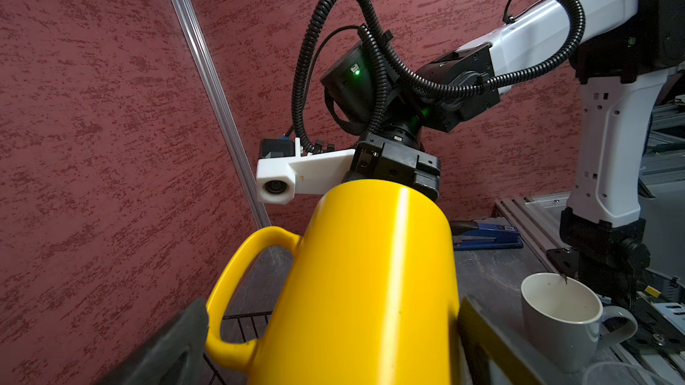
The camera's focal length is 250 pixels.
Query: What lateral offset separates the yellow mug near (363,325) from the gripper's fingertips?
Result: 1.0 centimetres right.
